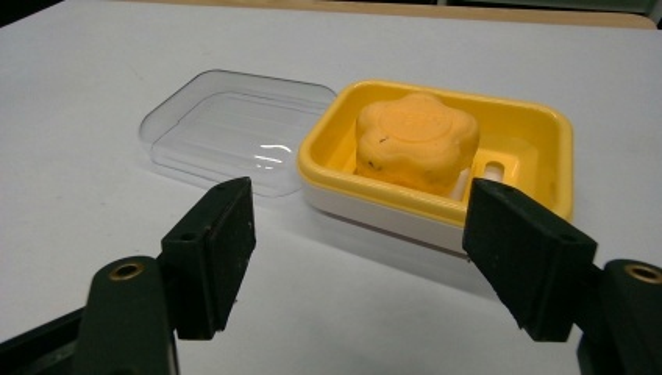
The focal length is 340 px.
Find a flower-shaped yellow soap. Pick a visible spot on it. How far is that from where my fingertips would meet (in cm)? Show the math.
Where the fingertips would meet: pixel (357, 207), depth ≈ 11.2 cm
Flower-shaped yellow soap: pixel (417, 135), depth ≈ 16.3 cm
Forward = object depth − fingertip depth = 16.3 − 11.2 = 5.1 cm
Right of the fingertips ≈ 3.3 cm
Down from the fingertips ≈ -3.2 cm
Distance = √(forward² + right² + down²) = √(5.1² + 3.3² + (-3.2)²) = 6.9 cm
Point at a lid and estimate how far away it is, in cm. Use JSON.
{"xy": [224, 133], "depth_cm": 25.6}
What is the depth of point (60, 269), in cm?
18.7
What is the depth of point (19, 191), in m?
0.235
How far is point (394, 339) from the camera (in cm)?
14.5
